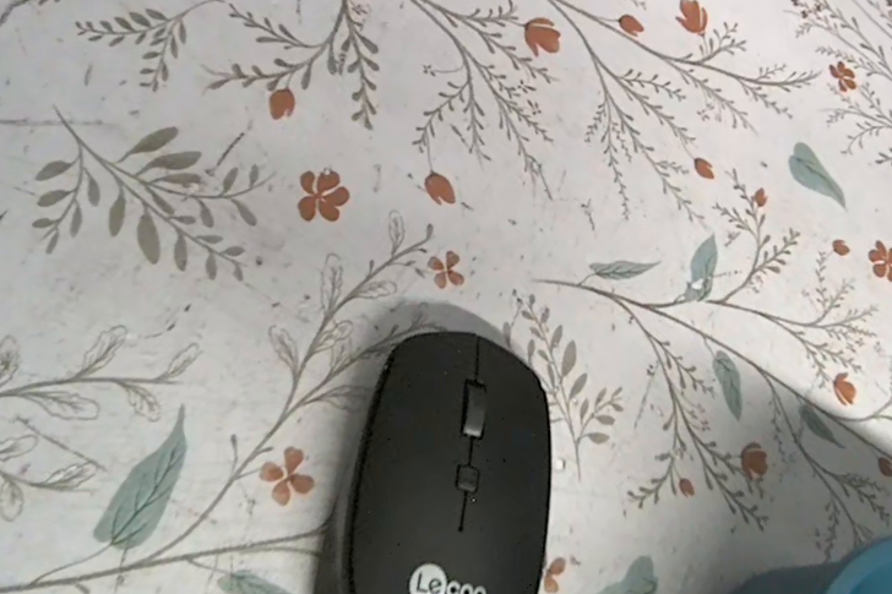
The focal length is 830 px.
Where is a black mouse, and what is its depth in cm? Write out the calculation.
Position in the image: (438, 527)
Edges: (338, 502), (544, 565)
Span in pixels = sqrt((544 - 338)**2 + (565 - 502)**2) = 215 px
True span ~ 5.8 cm
Distance = focal length * true span / span in pixels = 830 * 5.8 / 215 = 22.4 cm
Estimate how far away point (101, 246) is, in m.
0.23
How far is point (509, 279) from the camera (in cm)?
28.0
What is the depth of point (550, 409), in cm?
27.2
